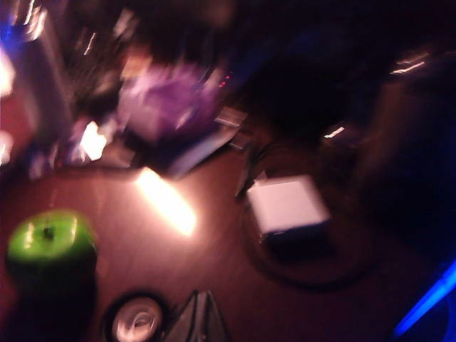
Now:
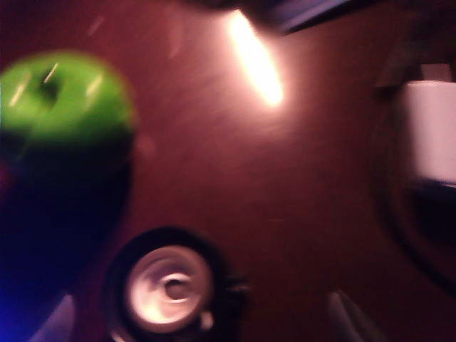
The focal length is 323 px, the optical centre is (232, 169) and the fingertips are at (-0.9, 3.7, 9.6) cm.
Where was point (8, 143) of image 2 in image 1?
[28, 270]
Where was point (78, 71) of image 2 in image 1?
[63, 220]
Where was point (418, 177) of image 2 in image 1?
[263, 233]
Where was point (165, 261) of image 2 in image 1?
[132, 308]
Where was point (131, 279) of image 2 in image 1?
[115, 325]
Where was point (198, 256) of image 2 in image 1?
[150, 299]
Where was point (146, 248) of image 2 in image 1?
[119, 305]
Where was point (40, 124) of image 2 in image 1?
[47, 254]
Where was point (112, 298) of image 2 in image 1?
[106, 338]
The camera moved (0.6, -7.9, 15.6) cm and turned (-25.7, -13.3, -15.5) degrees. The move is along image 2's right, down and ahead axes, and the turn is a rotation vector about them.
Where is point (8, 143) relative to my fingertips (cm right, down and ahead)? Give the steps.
Match in image 1: (28, 270)
Lens distortion: small
Corrected for the turn = (28, 270) rotated by (25.7, 13.3, 15.5) degrees = (123, 78)
Parallax in x = 123 − 8 = 115 px
Pixels from centre = 123 − 232 = -109 px
Depth = (focal length × move right − pixels from centre × move ahead) / parallax = (323 × 0.6 − (-109) × 15.6) / 115 = (193.8 − (-1700.4)) / 115 = 1894.2 / 115 = 16.5 cm
Right of the camera = (x − centre x) × depth / focal length = (8 − 232) × 16.5 / 323 = -11.4 cm
Down from the camera = (y − centre y) × depth / focal length = (143 − 169) × 16.5 / 323 = -1.3 cm
Offset = (right, down, depth) − fingertips = (-11.4, -1.3, 16.5) − (-0.9, 3.7, 9.6) = (-10.5, -5.0, 6.9) cm
Is that point where the fingertips would close? no
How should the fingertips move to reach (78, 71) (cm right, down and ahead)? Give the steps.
Match in image 1: (63, 220)
Lens distortion: small
Corrected for the turn = (63, 220) rotated by (25.7, 13.3, 15.5) degrees = (155, 38)
Parallax in x = 155 − 78 = 77 px
Pixels from centre = 155 − 232 = -77 px
Depth = (focal length × move right − pixels from centre × move ahead) / parallax = (323 × 0.6 − (-77) × 15.6) / 77 = (193.8 − (-1201.2)) / 77 = 1395 / 77 = 18.1 cm
Right of the camera = (x − centre x) × depth / focal length = (78 − 232) × 18.1 / 323 = -8.6 cm
Down from the camera = (y − centre y) × depth / focal length = (71 − 169) × 18.1 / 323 = -5.5 cm
Offset = (right, down, depth) − fingertips = (-8.6, -5.5, 18.1) − (-0.9, 3.7, 9.6) = (-7.7, -9.2, 8.5) cm
Is that point where the fingertips would close? no
